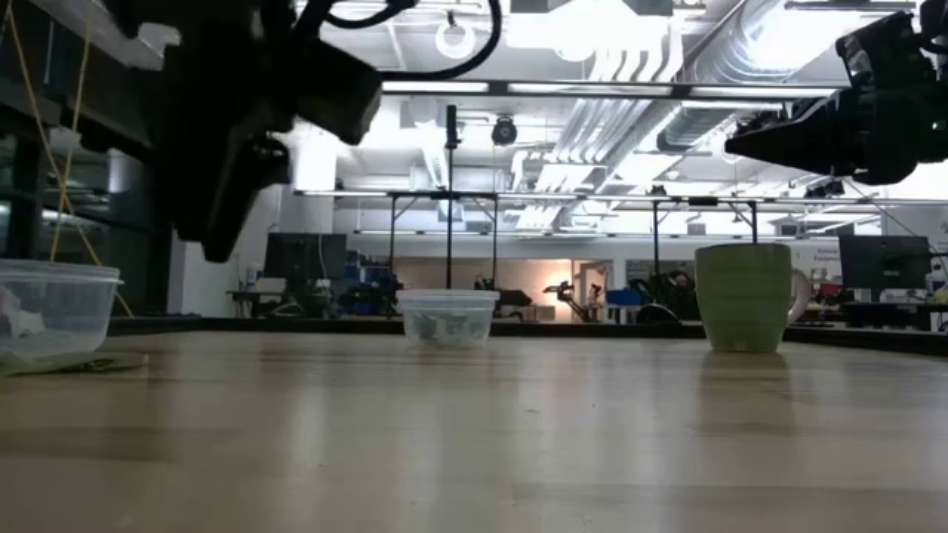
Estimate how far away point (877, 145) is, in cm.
32.1
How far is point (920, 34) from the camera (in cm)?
33.7
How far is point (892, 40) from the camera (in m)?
0.34
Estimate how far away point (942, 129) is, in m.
0.36
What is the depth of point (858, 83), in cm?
39.8
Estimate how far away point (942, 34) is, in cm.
33.3
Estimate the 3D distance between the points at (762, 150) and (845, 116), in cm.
6.3
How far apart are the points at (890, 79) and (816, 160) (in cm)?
7.1
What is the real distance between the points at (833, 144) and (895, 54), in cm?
6.8
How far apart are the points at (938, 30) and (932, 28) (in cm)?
0.4
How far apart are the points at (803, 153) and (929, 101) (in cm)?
8.4
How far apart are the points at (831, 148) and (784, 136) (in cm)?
3.7
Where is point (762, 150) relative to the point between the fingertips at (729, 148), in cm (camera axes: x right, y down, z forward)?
1.9, 0.5, -1.7
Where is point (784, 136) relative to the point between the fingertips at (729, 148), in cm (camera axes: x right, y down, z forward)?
3.1, -0.3, -2.7
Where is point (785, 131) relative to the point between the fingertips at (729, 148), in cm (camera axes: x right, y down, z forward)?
3.1, -0.7, -3.0
